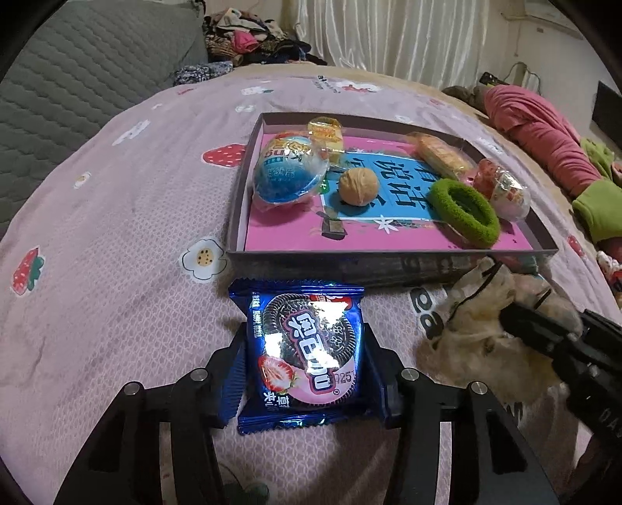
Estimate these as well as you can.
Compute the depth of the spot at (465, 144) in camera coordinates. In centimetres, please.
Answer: Around 27.6 cm.
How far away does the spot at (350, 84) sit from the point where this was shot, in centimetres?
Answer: Around 52.2 cm.
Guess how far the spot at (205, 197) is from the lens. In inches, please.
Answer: Around 7.3 in.
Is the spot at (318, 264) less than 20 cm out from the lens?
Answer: Yes.
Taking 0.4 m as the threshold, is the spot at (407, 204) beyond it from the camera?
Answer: No.
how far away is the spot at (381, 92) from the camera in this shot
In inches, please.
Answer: Around 19.4 in.
